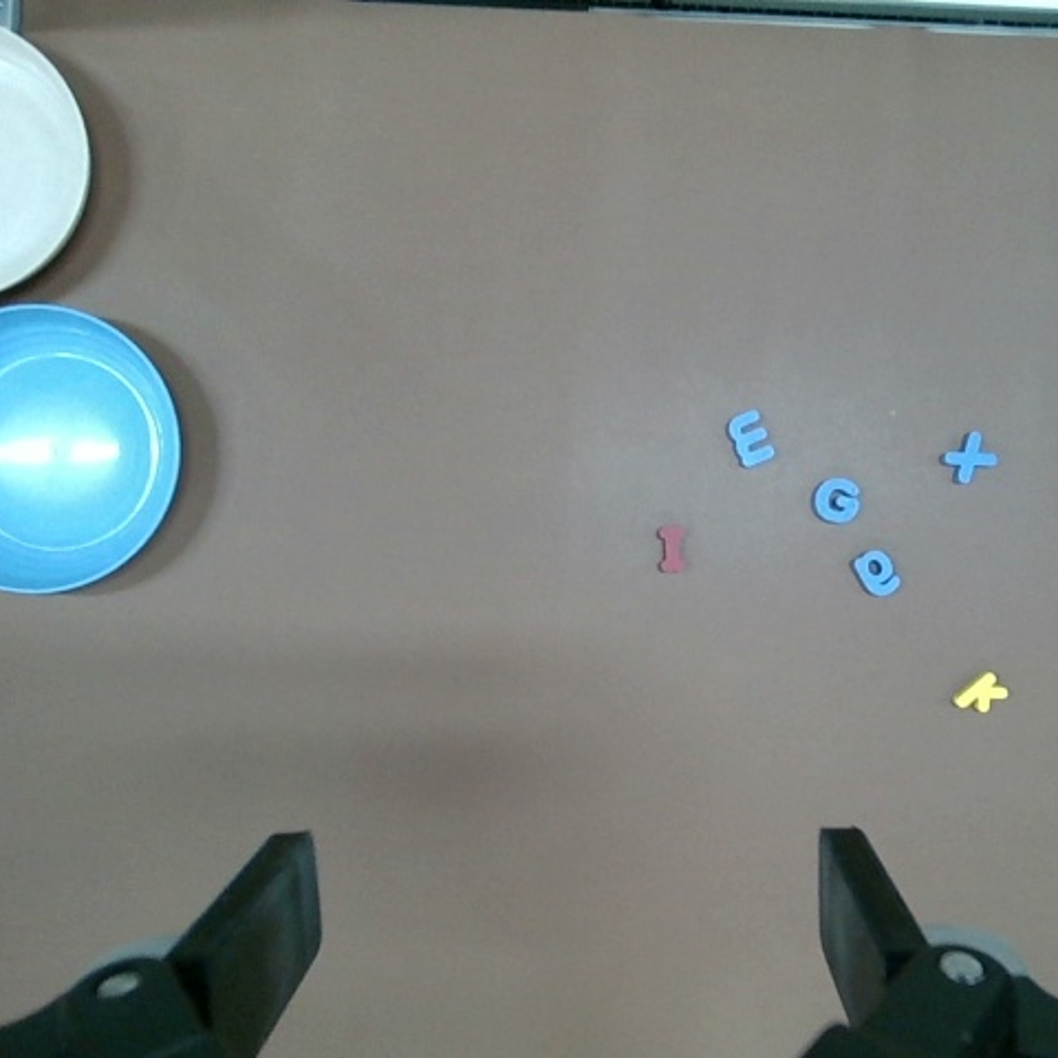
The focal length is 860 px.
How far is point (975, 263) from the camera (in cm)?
60.9
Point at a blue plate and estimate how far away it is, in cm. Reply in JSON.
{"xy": [45, 417], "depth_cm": 60.0}
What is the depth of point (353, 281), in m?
0.606
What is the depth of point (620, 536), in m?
0.608
